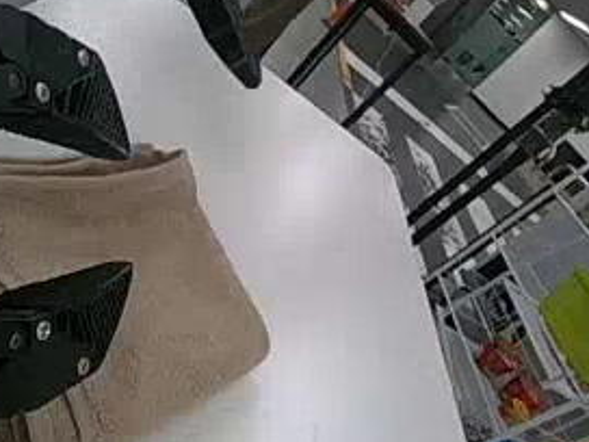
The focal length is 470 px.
Say the depth of the surface at (412, 332). I need it in metres.
The camera is 0.57 m from the surface at (412, 332).
What's the distance to the surface at (154, 306) from the camera position, in metres?
Approximately 0.32 m.
does the surface at (531, 397) sit closer to the lens than the surface at (505, 16) does
Yep
